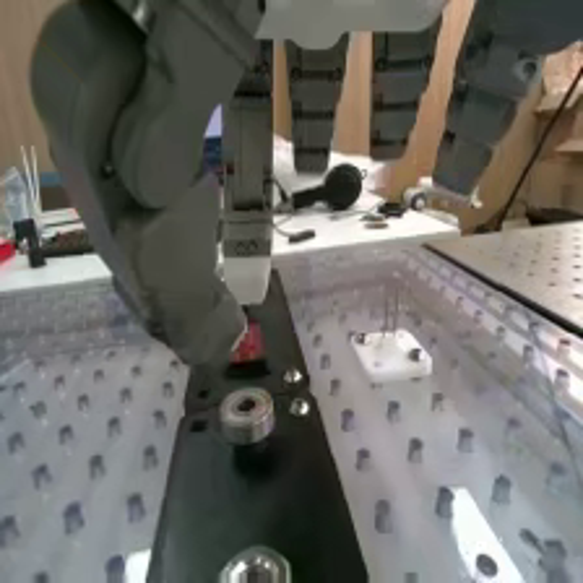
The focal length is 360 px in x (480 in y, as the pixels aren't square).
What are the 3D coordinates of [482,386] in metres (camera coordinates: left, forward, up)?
(-0.102, 0.192, -0.039)

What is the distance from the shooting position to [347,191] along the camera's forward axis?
98.3 cm

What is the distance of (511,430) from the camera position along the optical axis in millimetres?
163

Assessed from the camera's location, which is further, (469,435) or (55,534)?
(469,435)

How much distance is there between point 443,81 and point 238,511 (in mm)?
2892

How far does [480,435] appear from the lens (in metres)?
0.162

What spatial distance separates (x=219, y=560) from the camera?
0.374 ft

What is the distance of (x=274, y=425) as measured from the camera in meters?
0.167

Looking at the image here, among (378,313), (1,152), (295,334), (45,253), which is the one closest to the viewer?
(295,334)

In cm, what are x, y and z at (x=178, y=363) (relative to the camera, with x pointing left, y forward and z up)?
(7.9, 23.9, -3.7)

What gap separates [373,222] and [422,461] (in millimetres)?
743

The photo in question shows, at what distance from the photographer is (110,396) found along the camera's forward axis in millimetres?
211

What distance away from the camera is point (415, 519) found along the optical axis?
0.130 m

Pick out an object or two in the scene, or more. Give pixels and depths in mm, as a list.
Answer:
- round metal bearing [248, 415]: 147 mm
- black strip [305, 501]: 132 mm

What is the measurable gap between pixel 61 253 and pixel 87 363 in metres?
0.702

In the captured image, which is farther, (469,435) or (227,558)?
(469,435)

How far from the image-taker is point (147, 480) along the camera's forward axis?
156mm

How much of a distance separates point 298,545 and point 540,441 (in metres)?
0.115
